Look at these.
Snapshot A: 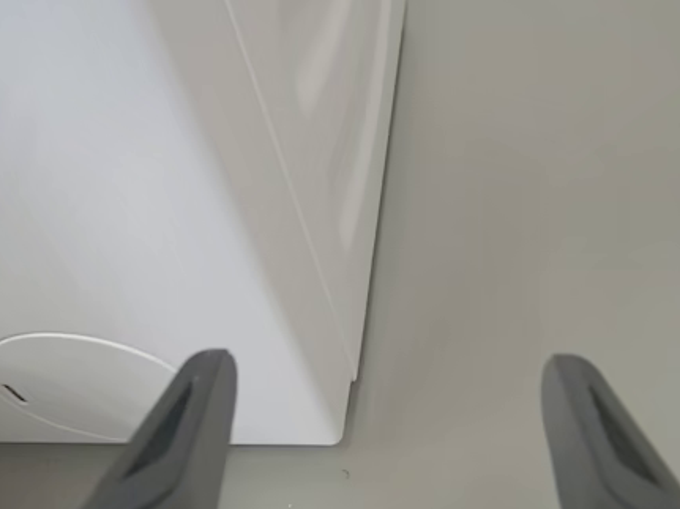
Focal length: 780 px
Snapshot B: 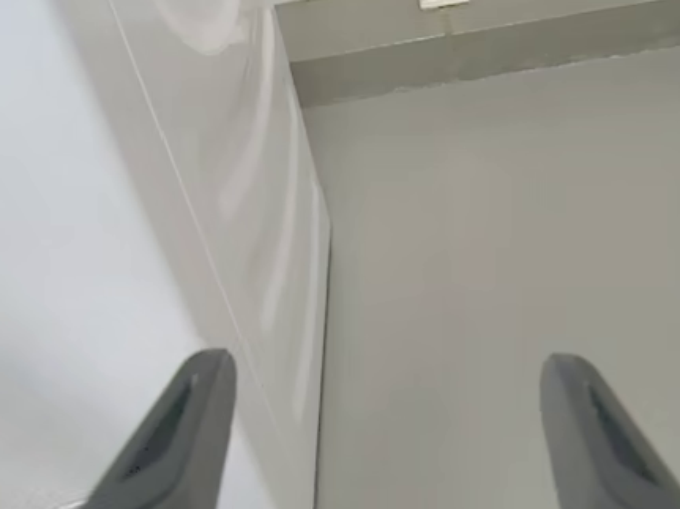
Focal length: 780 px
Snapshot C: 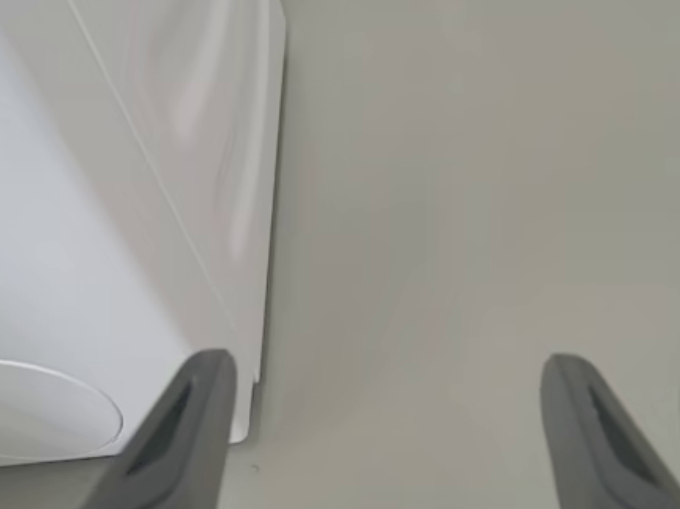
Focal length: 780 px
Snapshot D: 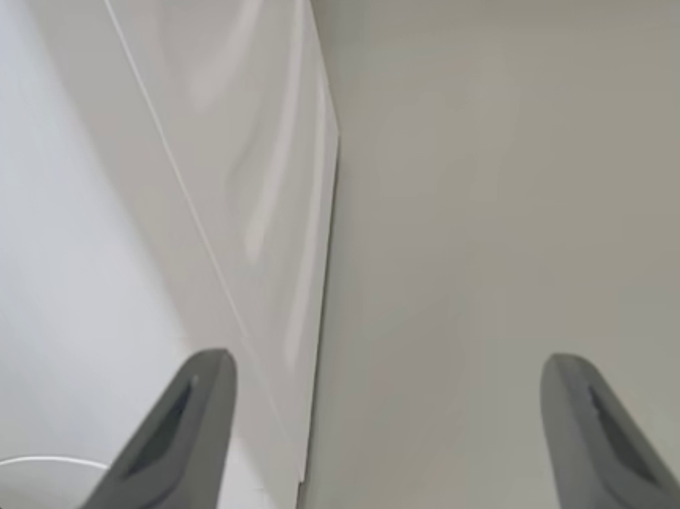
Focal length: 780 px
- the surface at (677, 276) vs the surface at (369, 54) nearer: the surface at (677, 276)
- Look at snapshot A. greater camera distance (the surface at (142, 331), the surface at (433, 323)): the surface at (433, 323)
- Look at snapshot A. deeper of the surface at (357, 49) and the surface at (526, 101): the surface at (526, 101)
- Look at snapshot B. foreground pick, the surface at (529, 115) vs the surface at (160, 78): the surface at (160, 78)
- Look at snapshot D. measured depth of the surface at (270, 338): 42.1 centimetres
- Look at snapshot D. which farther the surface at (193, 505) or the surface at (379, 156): the surface at (379, 156)
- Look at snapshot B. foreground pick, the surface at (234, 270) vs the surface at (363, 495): the surface at (234, 270)
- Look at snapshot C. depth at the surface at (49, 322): 32.9 centimetres
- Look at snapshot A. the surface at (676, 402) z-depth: 37.9 centimetres
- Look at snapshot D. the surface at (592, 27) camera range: 77.5 centimetres
